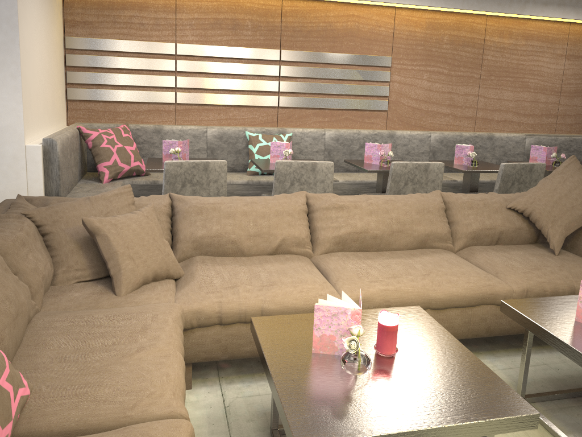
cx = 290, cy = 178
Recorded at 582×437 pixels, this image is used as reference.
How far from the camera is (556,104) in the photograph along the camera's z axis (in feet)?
17.2

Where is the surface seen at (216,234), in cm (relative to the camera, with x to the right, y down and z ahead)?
(-35, 26, 236)

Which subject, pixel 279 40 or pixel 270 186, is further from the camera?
pixel 279 40

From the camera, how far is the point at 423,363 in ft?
5.00

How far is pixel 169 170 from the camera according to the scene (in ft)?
9.63

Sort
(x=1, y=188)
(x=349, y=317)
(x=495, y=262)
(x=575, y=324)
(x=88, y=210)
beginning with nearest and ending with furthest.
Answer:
(x=349, y=317)
(x=575, y=324)
(x=88, y=210)
(x=495, y=262)
(x=1, y=188)

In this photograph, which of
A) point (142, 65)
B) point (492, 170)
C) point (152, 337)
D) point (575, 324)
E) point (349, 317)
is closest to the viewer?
point (349, 317)

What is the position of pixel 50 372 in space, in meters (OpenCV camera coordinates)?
(-0.68, 0.54, 1.41)

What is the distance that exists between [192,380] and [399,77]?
3539 millimetres

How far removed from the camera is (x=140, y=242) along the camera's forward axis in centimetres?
205

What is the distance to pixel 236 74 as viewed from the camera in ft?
14.5

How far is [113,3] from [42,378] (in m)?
3.42

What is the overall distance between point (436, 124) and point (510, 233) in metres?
2.37

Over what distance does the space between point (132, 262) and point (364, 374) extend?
103 centimetres

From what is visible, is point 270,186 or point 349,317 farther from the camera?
point 270,186

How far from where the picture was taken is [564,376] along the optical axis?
2.24 meters

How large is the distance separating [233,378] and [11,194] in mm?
1807

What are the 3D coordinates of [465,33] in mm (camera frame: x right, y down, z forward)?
(1683, -1399, 4853)

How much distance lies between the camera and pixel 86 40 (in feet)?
13.3

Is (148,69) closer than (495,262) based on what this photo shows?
No

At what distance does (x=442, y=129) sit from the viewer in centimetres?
499

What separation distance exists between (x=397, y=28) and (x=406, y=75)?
1.44ft

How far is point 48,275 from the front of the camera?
1935 mm
